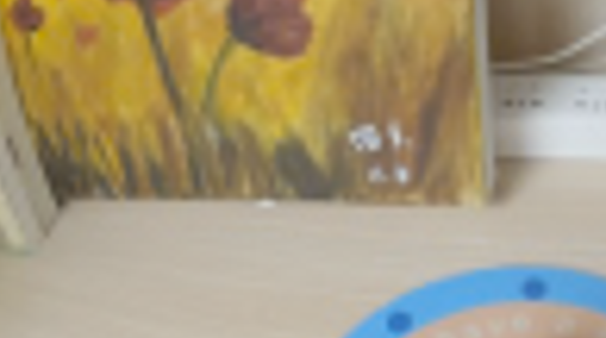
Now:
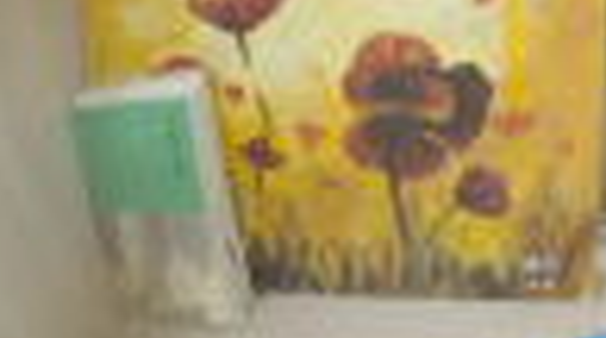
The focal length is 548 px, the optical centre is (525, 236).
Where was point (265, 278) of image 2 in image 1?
[59, 181]
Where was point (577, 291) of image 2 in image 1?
[453, 186]
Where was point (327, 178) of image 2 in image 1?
[82, 27]
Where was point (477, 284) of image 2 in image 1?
[289, 175]
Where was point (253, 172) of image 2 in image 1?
[22, 40]
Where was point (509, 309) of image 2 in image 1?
[344, 219]
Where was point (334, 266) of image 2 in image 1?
[113, 156]
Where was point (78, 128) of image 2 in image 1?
out of view
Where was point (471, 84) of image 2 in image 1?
out of view
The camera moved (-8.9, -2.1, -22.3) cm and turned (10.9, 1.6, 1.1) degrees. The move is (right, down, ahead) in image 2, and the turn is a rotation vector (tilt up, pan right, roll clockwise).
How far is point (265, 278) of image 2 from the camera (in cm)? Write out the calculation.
In image 1: (59, 181)
Lens distortion: too large to triangulate
Estimated depth ~ 50.0 cm
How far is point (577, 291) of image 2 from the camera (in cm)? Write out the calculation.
In image 1: (453, 186)
Lens distortion: small
Corrected for the turn = (453, 186) rotated by (-10.9, -1.6, -1.1) degrees = (437, 292)
Parallax in x = 437 - 577 = -140 px
Pixels from centre = 437 - 525 = -88 px
Depth = (focal length * move right - pixels from centre * move ahead) / parallax = (548 * (-8.9) - (-88) * (-22.3)) / (-140) = (-4877.2 - 1962.4) / (-140) = -6839.6 / (-140) = 48.9 cm
